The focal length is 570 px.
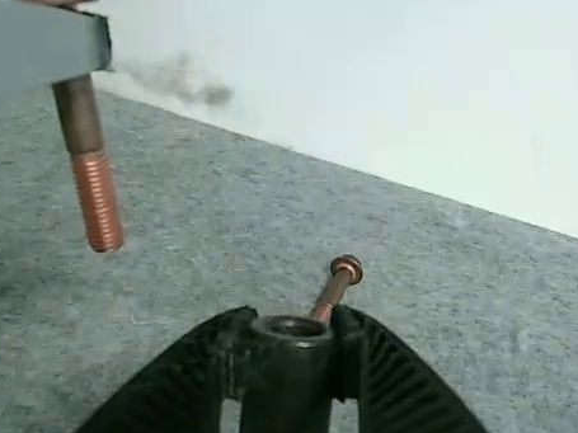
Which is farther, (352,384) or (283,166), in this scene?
(283,166)

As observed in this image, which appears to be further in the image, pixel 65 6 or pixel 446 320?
pixel 446 320

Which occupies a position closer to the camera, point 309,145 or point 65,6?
point 65,6

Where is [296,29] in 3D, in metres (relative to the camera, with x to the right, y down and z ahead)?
(0.006, -0.151, 0.464)

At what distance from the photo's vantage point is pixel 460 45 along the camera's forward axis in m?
0.418

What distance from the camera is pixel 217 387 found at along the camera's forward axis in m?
0.107

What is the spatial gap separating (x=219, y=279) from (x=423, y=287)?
0.422 ft

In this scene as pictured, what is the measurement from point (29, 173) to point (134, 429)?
14.14 inches

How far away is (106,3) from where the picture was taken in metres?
0.522

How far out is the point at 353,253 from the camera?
38.0 cm

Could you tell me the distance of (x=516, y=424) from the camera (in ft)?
0.903

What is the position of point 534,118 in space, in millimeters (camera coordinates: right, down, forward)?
(183, -73, 420)

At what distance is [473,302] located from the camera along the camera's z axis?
0.355 metres

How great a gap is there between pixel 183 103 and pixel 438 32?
239mm

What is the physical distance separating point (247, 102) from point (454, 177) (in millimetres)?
191

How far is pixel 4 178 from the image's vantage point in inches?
15.55

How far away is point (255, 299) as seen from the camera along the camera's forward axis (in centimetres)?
32.5
